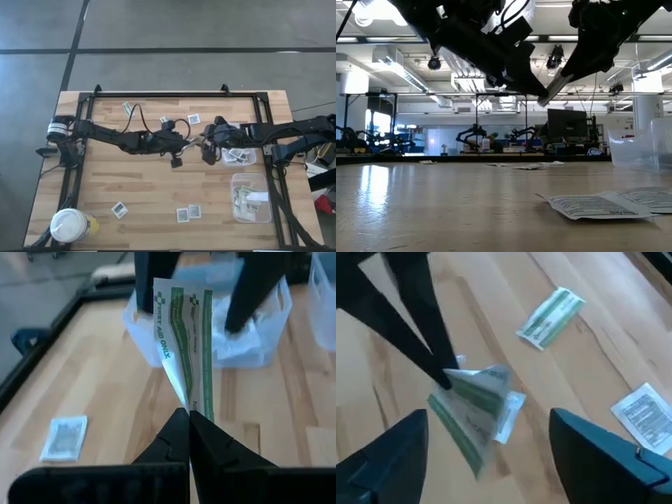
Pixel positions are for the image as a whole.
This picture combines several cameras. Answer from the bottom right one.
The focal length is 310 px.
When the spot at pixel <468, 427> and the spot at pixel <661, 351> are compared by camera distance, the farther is the spot at pixel <661, 351>.
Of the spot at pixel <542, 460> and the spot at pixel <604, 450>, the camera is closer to the spot at pixel <604, 450>.
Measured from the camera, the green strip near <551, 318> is 34.8 centimetres away.
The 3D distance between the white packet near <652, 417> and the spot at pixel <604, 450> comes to 25.7 centimetres.
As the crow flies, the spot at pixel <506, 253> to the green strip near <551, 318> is 11.0 centimetres.
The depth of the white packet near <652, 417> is 31.0 centimetres.
